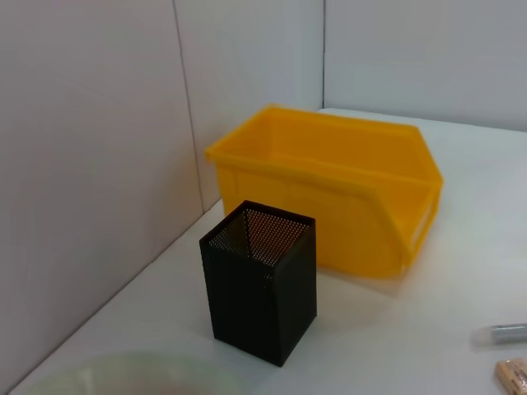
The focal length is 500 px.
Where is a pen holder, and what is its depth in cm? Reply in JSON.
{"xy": [262, 281], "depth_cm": 38.4}
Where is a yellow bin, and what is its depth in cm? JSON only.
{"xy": [329, 193], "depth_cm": 47.3}
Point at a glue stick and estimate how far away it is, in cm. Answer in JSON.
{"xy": [502, 333], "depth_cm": 43.3}
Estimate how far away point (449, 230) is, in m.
0.586
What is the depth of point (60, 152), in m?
0.422
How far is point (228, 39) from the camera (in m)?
0.617
